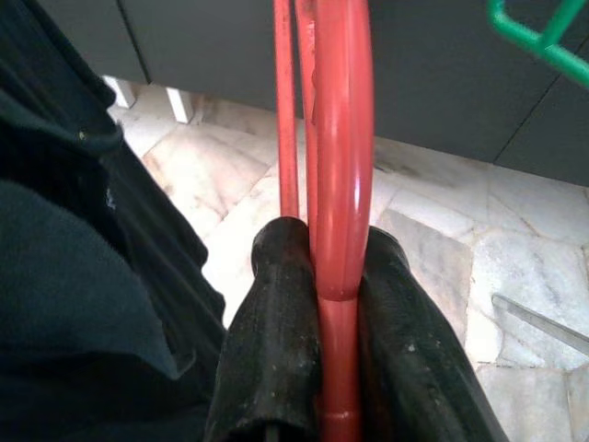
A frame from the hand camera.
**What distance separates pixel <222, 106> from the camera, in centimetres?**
Somewhere near 108.1 centimetres.

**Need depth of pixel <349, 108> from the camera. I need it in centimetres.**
Maybe 6.0 centimetres.

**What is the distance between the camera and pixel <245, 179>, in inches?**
It's about 37.8 inches away.

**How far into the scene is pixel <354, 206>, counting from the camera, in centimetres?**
Roughly 6.1 centimetres.

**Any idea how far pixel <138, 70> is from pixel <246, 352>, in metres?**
Approximately 0.913 metres.

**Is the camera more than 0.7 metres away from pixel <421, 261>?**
yes

